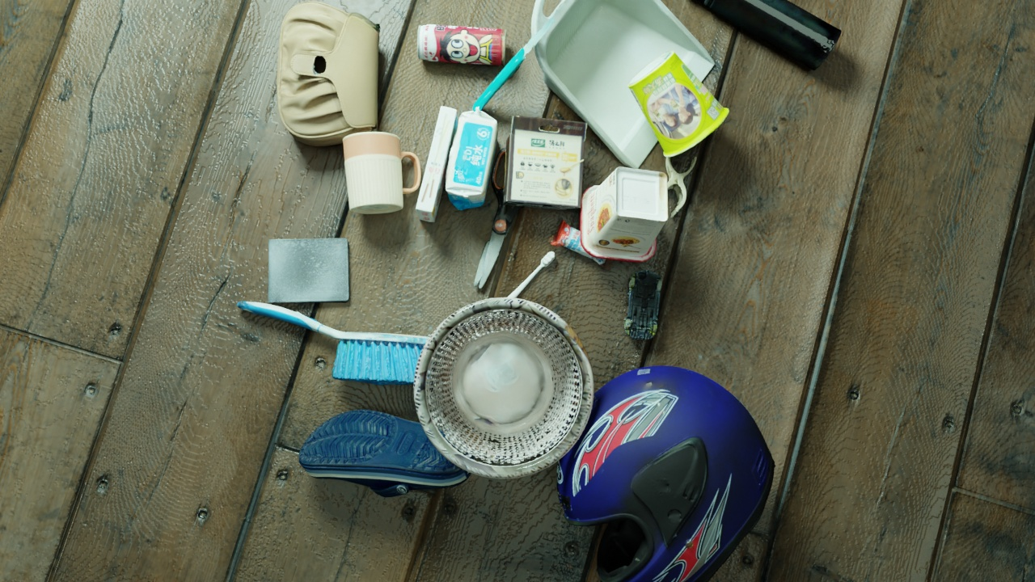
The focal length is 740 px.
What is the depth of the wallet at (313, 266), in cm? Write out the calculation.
Opposite edges: (268, 270), (349, 270)
Actual size ≈ 12.2 cm
Apparent size = 349 - 268 = 81 px
Depth = focal length × actual size / apparent size = 740 × 12.2 / 81 = 111.5 cm
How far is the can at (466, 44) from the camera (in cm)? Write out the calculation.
Opposite edges: (417, 42), (504, 48)
Actual size ≈ 13.4 cm
Apparent size = √((504 - 417)² + (48 - 42)²) = 87 px
Depth = focal length × actual size / apparent size = 740 × 13.4 / 87 = 114.0 cm
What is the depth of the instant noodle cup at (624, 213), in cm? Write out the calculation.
Opposite edges: (624, 167), (624, 260)
Actual size ≈ 13.5 cm
Apparent size = 260 - 167 = 93 px
Depth = focal length × actual size / apparent size = 740 × 13.5 / 93 = 107.4 cm
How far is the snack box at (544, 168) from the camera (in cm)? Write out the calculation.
Opposite edges: (544, 118), (544, 206)
Actual size ≈ 13.1 cm
Apparent size = 206 - 118 = 88 px
Depth = focal length × actual size / apparent size = 740 × 13.1 / 88 = 110.2 cm
